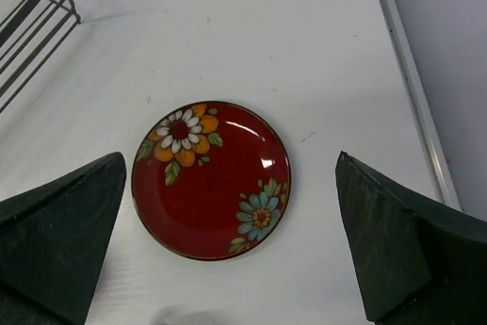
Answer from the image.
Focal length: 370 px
Compared with the jaws, is the rack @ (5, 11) on the left or the right? Left.
How far into the scene is the rack, counting from the camera in cm? About 44.3 centimeters.
The red floral plate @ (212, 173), left of the hand or right of it? Left.
How far past the fingertips, in the pointing direction, is the red floral plate in cm? About 12.0 centimeters.
